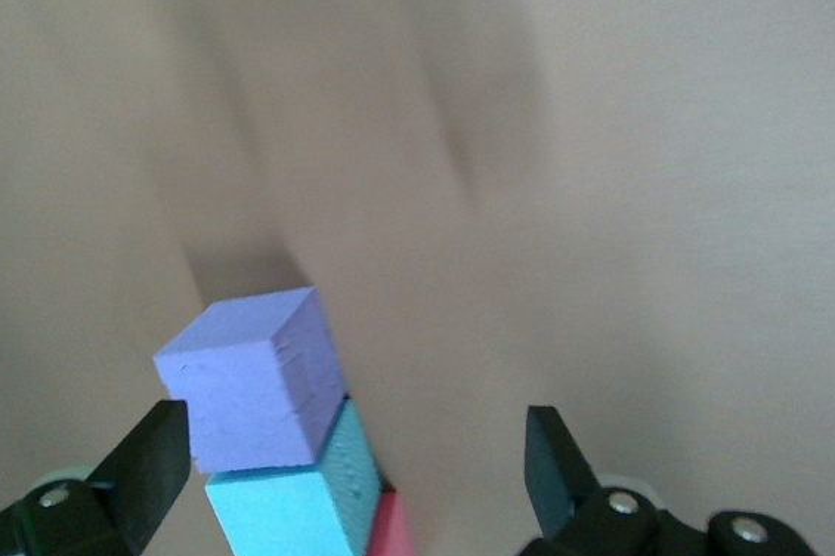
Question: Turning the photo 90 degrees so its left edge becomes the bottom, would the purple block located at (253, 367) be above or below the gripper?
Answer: Below.

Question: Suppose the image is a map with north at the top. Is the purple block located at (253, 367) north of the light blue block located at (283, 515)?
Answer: Yes.

